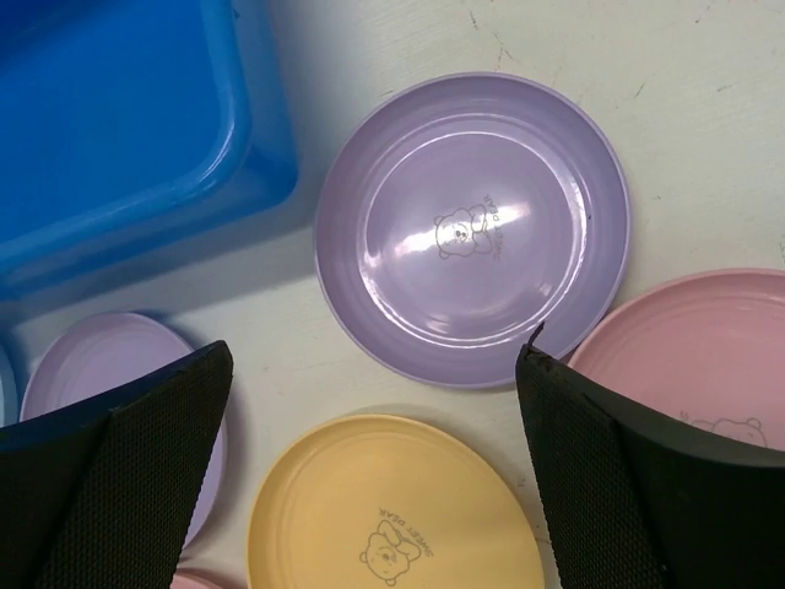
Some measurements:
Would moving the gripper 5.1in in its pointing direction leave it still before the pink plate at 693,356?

No

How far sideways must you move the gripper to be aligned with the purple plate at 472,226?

2.3in to the right

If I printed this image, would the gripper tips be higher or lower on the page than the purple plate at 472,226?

Lower

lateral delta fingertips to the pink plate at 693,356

7.2in to the right

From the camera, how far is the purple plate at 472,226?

Approx. 12.7in

